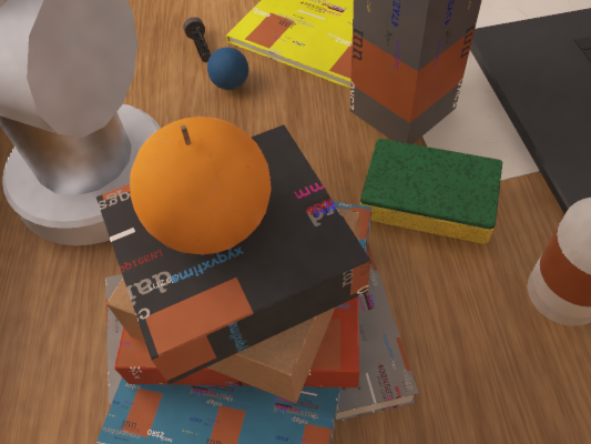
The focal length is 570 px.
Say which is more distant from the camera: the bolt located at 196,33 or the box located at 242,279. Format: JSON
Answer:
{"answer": "bolt"}
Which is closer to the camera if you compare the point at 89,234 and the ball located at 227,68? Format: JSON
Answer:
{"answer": "point at 89,234"}
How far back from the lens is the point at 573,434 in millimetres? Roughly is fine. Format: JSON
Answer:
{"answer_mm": 386}
